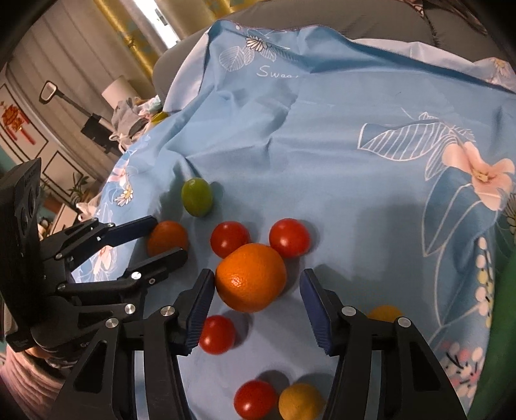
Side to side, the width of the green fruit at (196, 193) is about 31mm.
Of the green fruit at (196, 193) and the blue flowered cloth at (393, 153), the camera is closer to the blue flowered cloth.
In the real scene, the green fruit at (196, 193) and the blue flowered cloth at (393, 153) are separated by 185mm, point to point.
